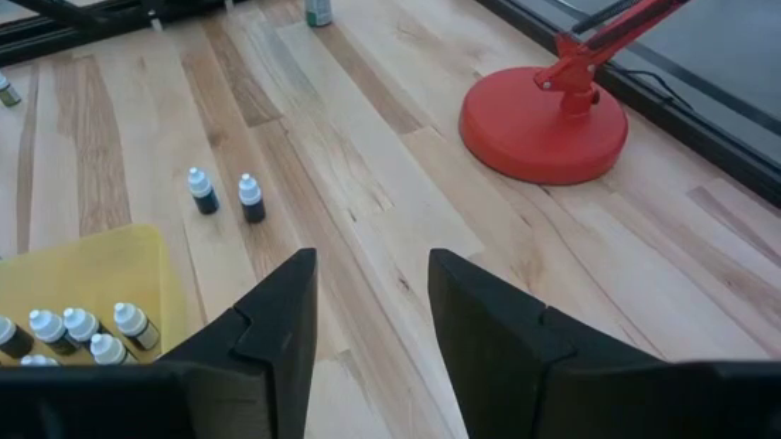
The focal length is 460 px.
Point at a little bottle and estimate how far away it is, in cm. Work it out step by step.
Position in the image: (132, 320)
Edges: (115, 305), (155, 345)
Apparent size = sqrt((155 - 115)**2 + (345 - 305)**2) = 57 px
Actual size ~ 4.1 cm
Depth = focal length * actual size / apparent size = 460 * 4.1 / 57 = 33.1 cm
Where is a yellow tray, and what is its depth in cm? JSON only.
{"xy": [91, 274], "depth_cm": 34.0}
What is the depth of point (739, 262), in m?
0.336
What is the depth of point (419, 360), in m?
0.308
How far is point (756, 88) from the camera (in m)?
1.801
